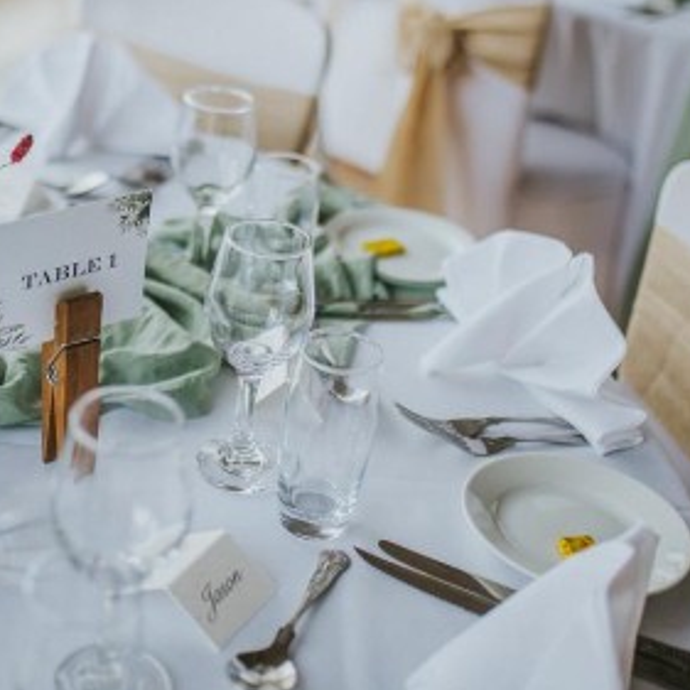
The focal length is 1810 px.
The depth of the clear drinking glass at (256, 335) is 1.20 meters.
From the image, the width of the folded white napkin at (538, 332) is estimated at 0.14 meters.
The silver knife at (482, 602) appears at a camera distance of 1.11 meters.
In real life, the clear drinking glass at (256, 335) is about 0.18 meters long.
